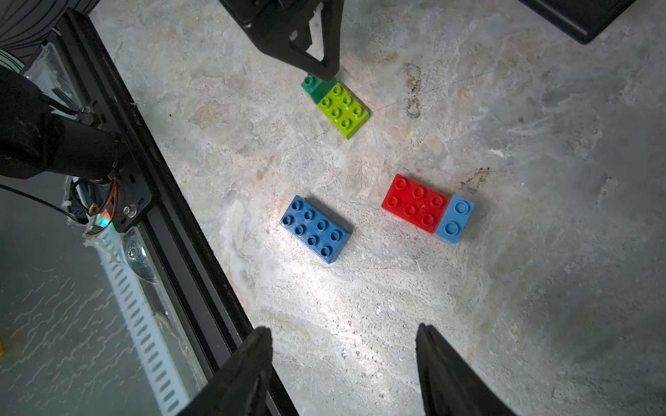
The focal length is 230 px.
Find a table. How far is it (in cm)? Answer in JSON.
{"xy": [540, 144], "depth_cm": 19.1}
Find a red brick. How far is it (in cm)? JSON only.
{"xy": [414, 204], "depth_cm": 19.5}
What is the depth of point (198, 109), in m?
0.288
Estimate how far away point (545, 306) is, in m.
0.181
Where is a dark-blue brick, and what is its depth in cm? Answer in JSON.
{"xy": [314, 228], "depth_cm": 21.5}
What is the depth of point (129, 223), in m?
0.294
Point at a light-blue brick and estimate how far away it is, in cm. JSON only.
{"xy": [454, 218], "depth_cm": 17.0}
